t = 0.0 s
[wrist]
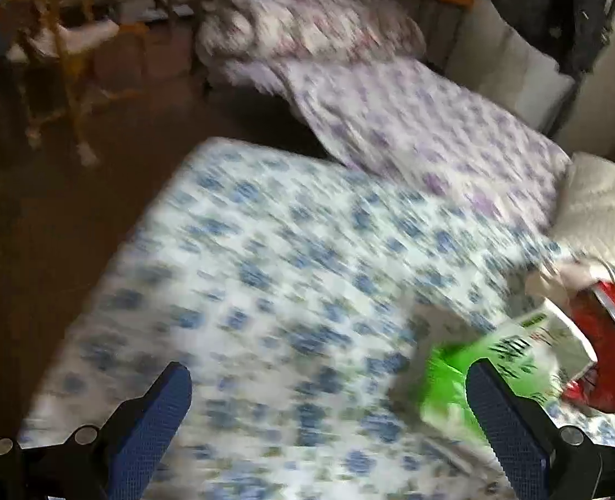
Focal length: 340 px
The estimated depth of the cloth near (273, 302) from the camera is two hundred six millimetres.
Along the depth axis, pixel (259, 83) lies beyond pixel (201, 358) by seven hundred seventy-nine millimetres.
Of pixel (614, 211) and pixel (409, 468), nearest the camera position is pixel (409, 468).
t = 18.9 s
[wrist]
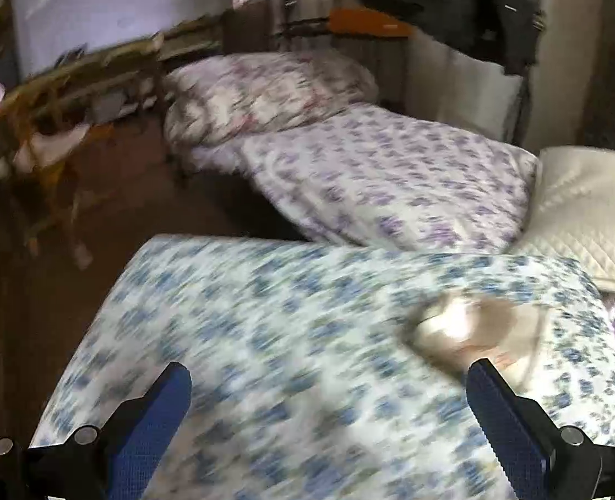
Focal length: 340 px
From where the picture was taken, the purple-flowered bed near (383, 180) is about seven hundred sixty millimetres away.
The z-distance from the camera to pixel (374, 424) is one hundred eighty-nine millimetres.
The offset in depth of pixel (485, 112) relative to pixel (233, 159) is two hundred nineteen millimetres.
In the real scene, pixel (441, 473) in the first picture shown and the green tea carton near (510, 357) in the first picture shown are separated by seventy-five millimetres, point to point.
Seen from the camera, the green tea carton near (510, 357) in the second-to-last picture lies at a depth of one hundred forty-nine millimetres.
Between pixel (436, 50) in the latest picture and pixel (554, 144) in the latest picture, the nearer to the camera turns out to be pixel (554, 144) in the latest picture.
